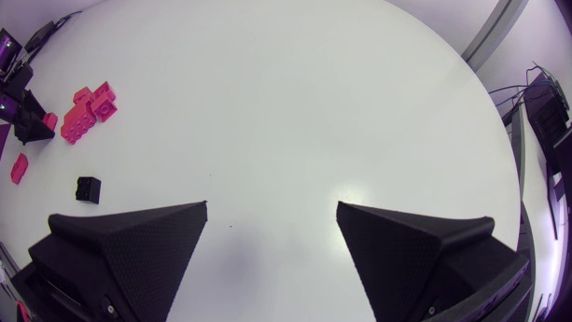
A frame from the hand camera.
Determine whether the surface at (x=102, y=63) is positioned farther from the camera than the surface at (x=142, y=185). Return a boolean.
True
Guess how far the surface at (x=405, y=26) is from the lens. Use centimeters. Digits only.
40.0
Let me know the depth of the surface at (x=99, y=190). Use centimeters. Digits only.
18.8
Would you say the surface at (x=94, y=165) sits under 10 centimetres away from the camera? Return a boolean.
False
